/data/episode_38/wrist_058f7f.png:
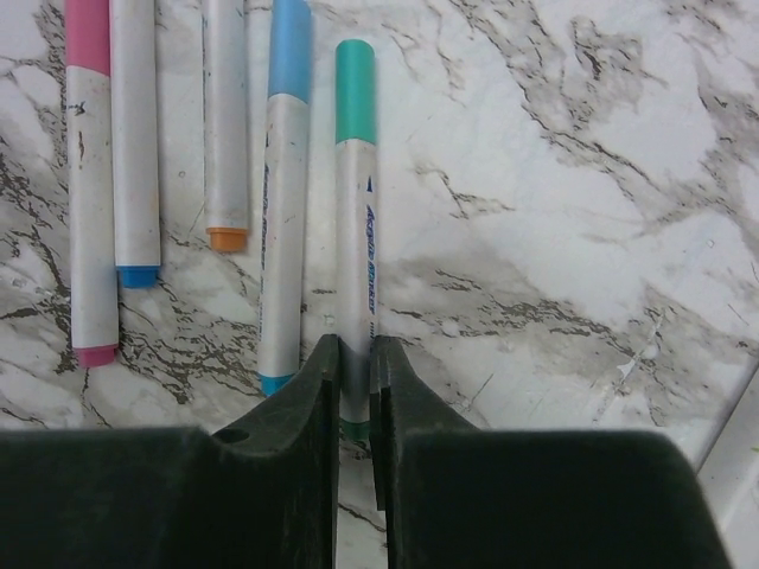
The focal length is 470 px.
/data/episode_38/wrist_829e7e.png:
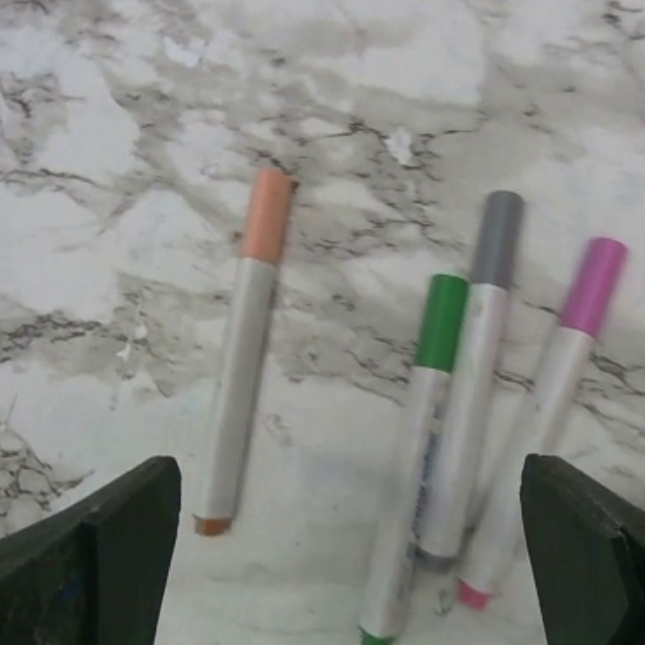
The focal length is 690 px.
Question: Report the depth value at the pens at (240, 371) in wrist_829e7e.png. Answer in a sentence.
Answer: The depth of the pens at (240, 371) in wrist_829e7e.png is 22.9 centimeters.

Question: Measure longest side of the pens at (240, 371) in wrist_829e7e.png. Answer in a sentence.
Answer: Along its longest axis, the pens at (240, 371) in wrist_829e7e.png measures 12.4 centimeters.

